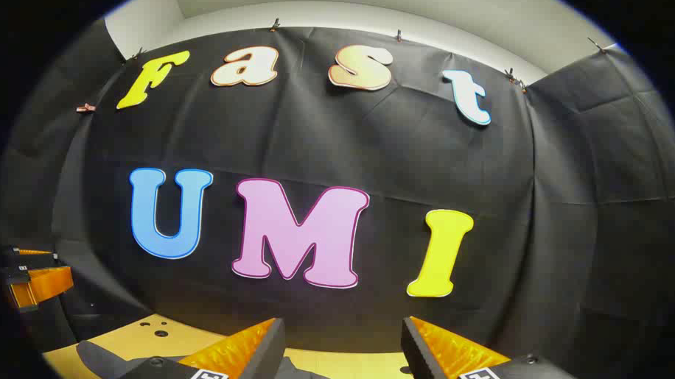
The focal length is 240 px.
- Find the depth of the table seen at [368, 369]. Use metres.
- ~0.506 metres
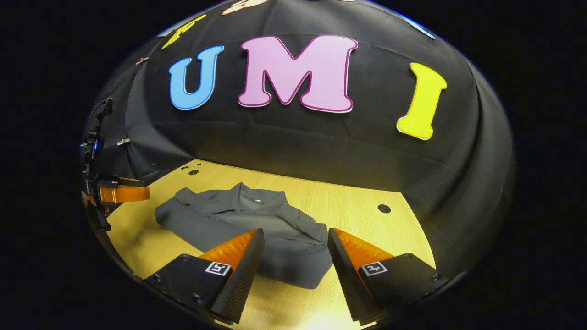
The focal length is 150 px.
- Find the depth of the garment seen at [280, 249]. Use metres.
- ~0.270 metres
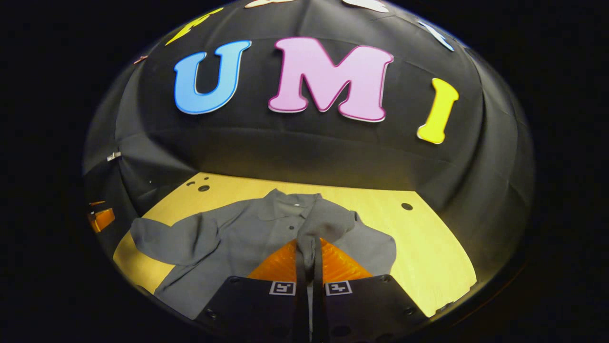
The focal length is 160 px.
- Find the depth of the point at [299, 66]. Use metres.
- ~0.324 metres
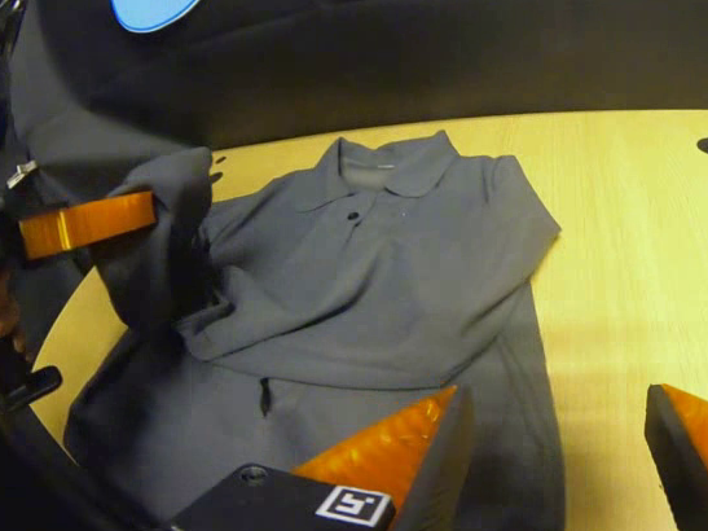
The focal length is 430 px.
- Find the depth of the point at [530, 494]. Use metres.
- ~0.186 metres
